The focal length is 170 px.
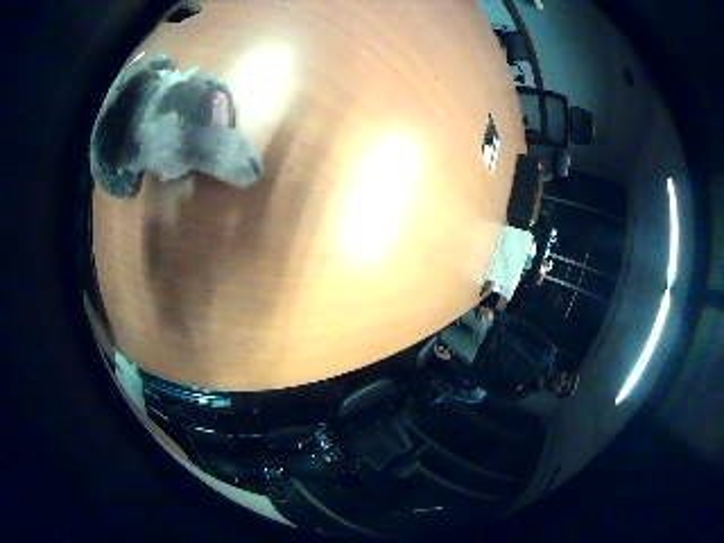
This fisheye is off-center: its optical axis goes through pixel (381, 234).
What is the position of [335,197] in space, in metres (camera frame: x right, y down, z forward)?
(-0.052, -0.038, 0.193)

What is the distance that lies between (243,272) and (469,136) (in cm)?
50.4

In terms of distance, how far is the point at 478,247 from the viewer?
61.4 centimetres

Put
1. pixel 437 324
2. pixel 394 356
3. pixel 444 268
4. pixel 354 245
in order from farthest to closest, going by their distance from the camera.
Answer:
pixel 394 356
pixel 437 324
pixel 444 268
pixel 354 245

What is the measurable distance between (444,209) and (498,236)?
0.744 meters

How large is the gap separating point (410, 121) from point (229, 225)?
270mm

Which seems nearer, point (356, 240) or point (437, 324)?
point (356, 240)

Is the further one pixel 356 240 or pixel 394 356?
pixel 394 356

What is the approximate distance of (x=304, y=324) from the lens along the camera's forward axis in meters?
0.209

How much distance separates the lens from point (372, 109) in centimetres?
18.5

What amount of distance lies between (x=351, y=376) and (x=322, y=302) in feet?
5.439

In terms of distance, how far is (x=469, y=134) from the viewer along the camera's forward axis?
351mm

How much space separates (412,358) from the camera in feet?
4.165

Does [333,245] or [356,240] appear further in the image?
[356,240]

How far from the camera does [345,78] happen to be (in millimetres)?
150

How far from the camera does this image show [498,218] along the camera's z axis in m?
0.752

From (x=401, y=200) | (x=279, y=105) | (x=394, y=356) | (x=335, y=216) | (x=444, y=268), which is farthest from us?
(x=394, y=356)

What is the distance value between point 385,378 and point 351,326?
4.072 ft

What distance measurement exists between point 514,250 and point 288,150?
105.9 centimetres

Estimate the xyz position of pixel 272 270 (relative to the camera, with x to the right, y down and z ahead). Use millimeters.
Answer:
(-120, 45, 165)

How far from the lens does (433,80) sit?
0.232 m

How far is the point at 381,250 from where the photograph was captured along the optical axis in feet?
0.869

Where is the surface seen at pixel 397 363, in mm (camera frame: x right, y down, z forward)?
(195, 1562, 1654)
